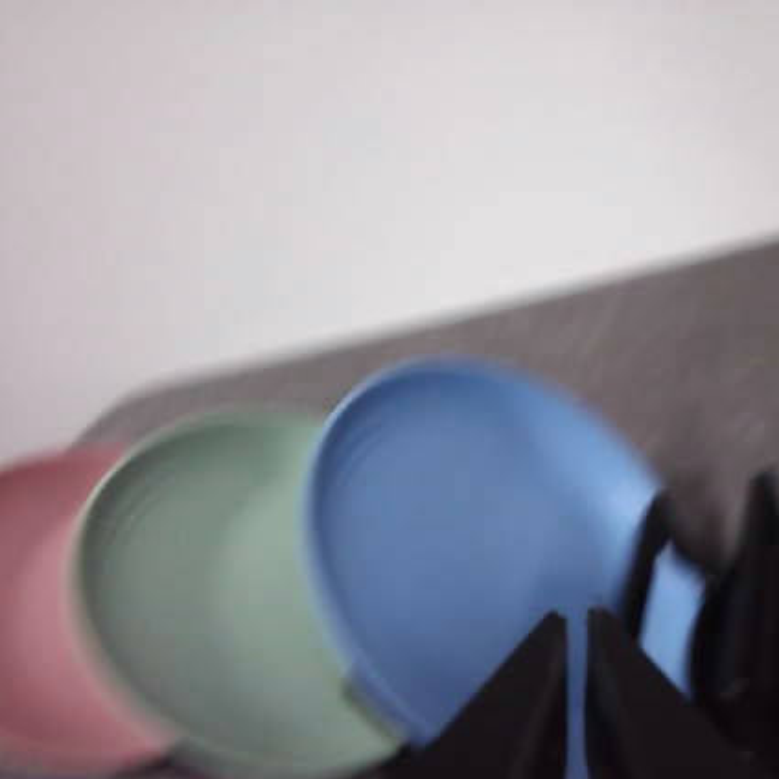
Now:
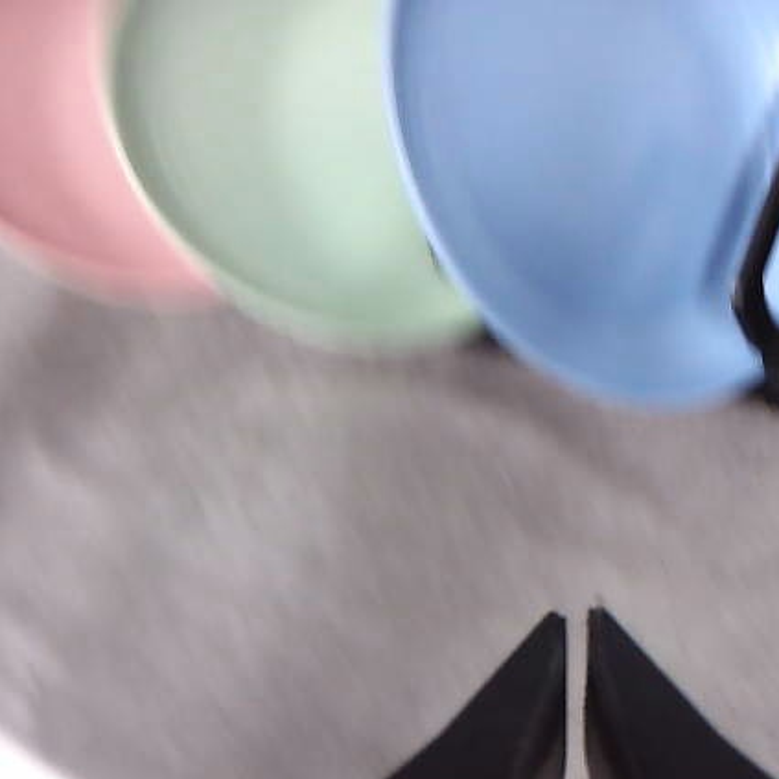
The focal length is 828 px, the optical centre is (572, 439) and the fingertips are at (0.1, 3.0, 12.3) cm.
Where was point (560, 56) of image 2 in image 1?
[458, 510]
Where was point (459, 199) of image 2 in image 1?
[375, 626]
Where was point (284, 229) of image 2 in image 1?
[231, 682]
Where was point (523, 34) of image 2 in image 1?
[430, 497]
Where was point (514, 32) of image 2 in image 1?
[423, 496]
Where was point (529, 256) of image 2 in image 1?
[438, 664]
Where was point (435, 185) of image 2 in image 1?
[355, 614]
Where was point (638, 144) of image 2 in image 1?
[522, 571]
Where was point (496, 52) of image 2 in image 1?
[409, 510]
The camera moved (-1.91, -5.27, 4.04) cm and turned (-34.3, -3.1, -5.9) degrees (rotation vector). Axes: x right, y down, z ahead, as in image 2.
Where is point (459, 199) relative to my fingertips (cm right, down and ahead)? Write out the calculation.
Match in image 1: (375, 626)
Lens distortion: small
With the camera's turn undone = (375, 626) rotated by (34.3, 3.1, 5.9) degrees = (422, 92)
Shift in y = 92 − 199 = -107 px
Pixels from centre = 92 − 439 = -347 px
Depth = (focal length × move down − pixels from centre × move ahead) ÷ shift = (828 × (-5.27) − (-347) × 4.04) ÷ (-107) = (-4363.56 − (-1401.88)) ÷ (-107) = -2961.68 ÷ (-107) = 27.7 cm
Right of the camera = (x − centre x) × depth ÷ focal length = (459 − 572) × 27.7 ÷ 828 = -3.8 cm
Down from the camera = (y − centre y) × depth ÷ focal length = (199 − 439) × 27.7 ÷ 828 = -8.0 cm
From the fingertips = (right, down, depth) − fingertips = (-3.8, -8.0, 27.7) − (0.1, 3.0, 12.3) = (-3.9, -11.0, 15.4) cm
Between the fingers? no
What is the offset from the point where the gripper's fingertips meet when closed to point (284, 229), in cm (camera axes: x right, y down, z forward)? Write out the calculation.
Match in image 1: (231, 682)
Lens distortion: small
With the camera's turn undone = (231, 682) rotated by (34.3, 3.1, 5.9) degrees = (280, 137)
Shift in y = 137 − 229 = -92 px
Pixels from centre = 137 − 439 = -302 px
Depth = (focal length × move down − pixels from centre × move ahead) ÷ shift = (828 × (-5.27) − (-302) × 4.04) ÷ (-92) = (-4363.56 − (-1220.08)) ÷ (-92) = -3143.48 ÷ (-92) = 34.2 cm
Right of the camera = (x − centre x) × depth ÷ focal length = (284 − 572) × 34.2 ÷ 828 = -11.9 cm
Down from the camera = (y − centre y) × depth ÷ focal length = (229 − 439) × 34.2 ÷ 828 = -8.7 cm
From the fingertips = (right, down, depth) − fingertips = (-11.9, -8.7, 34.2) − (0.1, 3.0, 12.3) = (-12.0, -11.7, 21.9) cm
Between the fingers? no
